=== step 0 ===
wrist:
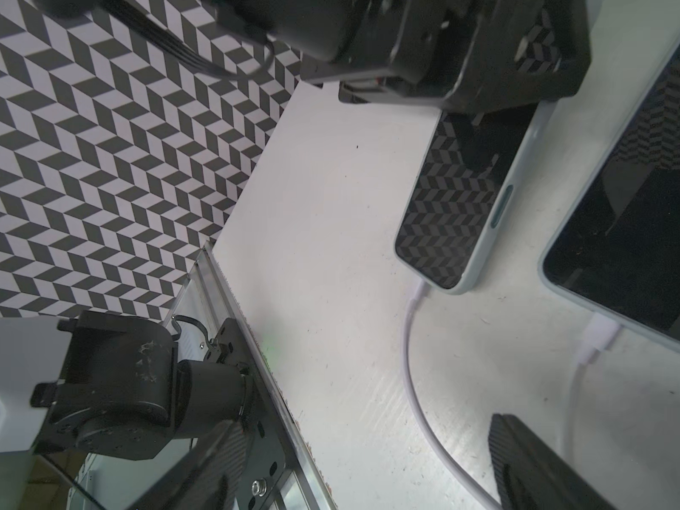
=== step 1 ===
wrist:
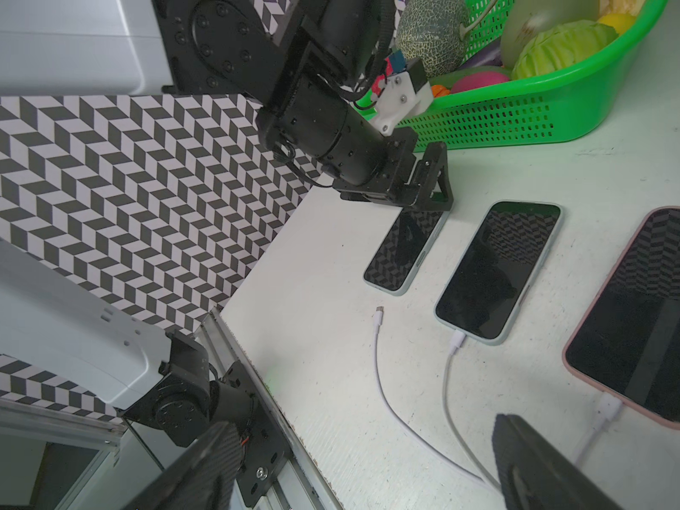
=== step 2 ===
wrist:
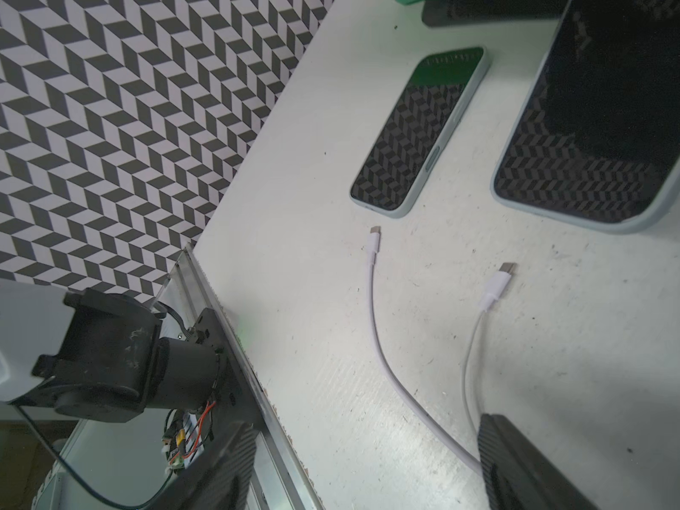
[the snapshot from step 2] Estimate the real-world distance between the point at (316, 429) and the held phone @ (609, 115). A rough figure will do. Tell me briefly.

Approximately 261 mm.

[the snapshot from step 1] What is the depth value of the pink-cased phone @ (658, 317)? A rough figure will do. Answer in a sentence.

It's 197 mm away.

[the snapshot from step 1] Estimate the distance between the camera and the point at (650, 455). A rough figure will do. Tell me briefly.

Looks like 172 mm.

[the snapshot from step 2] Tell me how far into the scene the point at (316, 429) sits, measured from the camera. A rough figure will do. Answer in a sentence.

Its depth is about 217 mm.

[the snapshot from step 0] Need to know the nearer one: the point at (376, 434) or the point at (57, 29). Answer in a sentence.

That's the point at (376, 434).

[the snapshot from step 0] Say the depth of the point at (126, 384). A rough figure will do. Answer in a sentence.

The camera is 183 mm from the point at (126, 384).

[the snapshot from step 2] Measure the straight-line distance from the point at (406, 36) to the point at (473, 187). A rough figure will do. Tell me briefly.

Just about 220 mm.

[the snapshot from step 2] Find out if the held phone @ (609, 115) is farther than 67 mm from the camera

Yes

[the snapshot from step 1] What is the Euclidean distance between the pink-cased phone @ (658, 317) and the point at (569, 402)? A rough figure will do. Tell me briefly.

Close to 80 mm.

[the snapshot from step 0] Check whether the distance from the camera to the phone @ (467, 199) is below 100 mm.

No

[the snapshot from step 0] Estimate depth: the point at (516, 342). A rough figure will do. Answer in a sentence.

It's roughly 157 mm from the lens.

